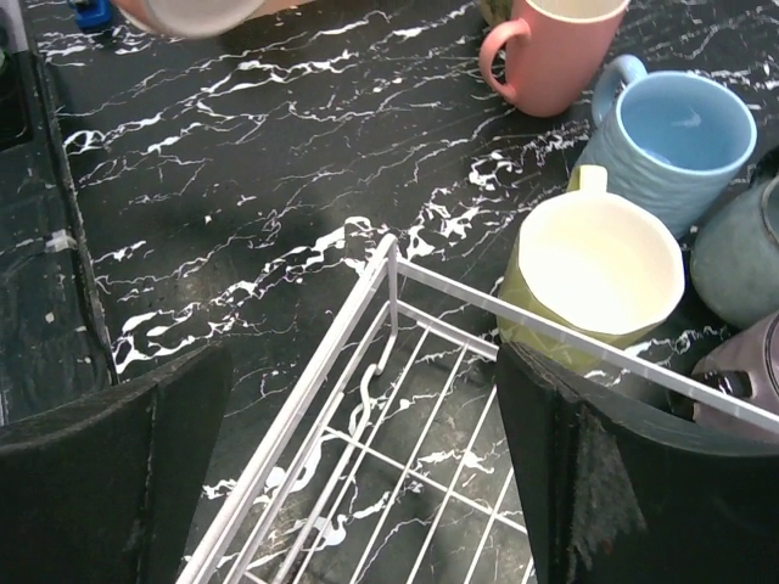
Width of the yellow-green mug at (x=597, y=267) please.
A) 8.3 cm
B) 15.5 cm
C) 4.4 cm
A) 8.3 cm
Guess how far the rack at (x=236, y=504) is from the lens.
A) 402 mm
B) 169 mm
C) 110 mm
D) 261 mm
B) 169 mm
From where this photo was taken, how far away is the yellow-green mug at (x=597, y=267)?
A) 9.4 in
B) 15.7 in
A) 9.4 in
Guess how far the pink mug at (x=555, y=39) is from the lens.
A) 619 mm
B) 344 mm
B) 344 mm
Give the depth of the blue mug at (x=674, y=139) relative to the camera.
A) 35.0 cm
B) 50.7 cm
A) 35.0 cm
